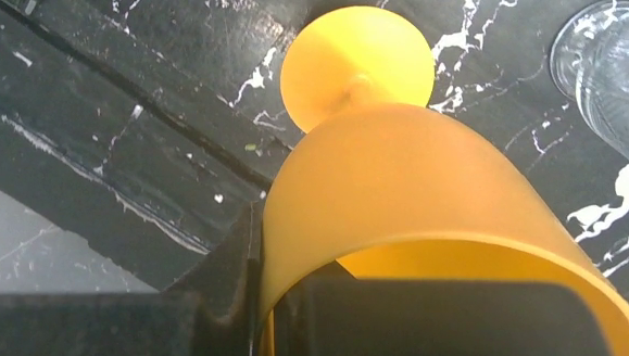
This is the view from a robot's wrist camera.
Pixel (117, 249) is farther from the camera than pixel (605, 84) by 0.14 meters.
